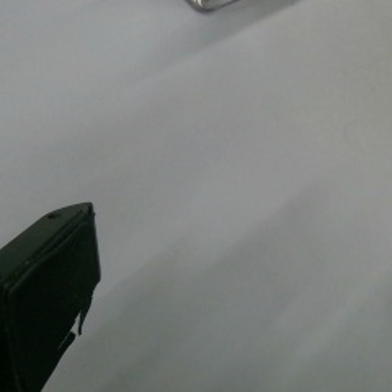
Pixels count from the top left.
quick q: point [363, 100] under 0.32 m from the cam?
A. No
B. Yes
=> B.
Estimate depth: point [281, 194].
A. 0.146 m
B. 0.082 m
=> A.
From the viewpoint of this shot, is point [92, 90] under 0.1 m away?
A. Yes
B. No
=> B.
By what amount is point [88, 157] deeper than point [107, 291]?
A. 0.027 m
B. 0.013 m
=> A.
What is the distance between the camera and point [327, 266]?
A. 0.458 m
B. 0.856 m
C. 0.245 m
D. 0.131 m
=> D.
